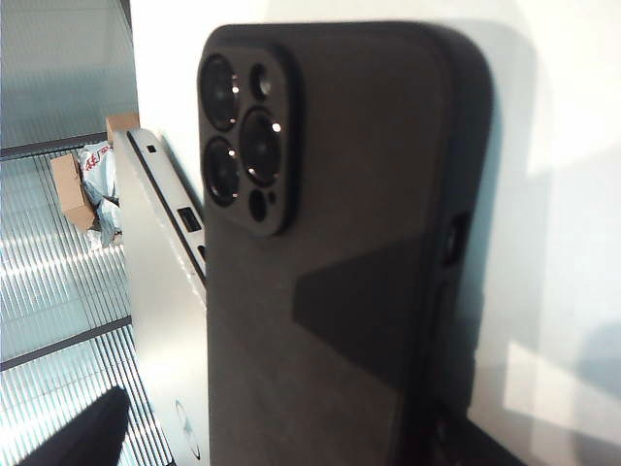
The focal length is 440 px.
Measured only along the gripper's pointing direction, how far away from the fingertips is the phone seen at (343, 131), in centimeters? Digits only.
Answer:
1.1
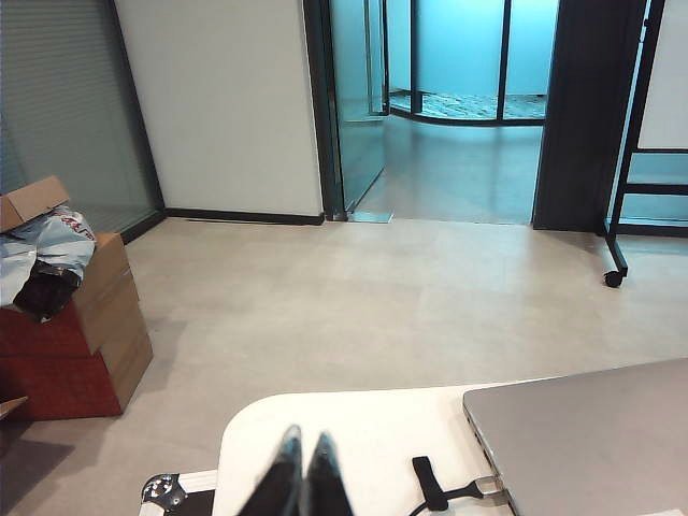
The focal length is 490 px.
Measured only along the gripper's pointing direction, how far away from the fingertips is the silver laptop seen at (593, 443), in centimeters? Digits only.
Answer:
19.0
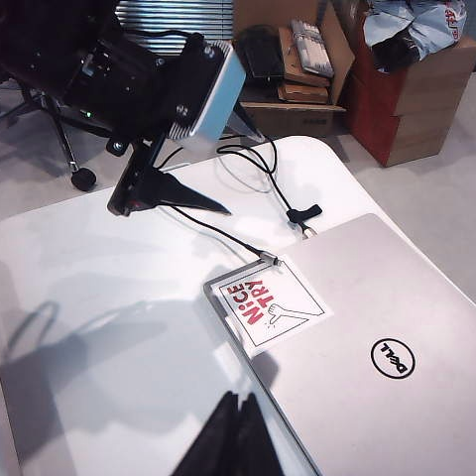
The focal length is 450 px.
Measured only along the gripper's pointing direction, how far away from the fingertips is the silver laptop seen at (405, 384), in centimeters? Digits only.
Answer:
21.2
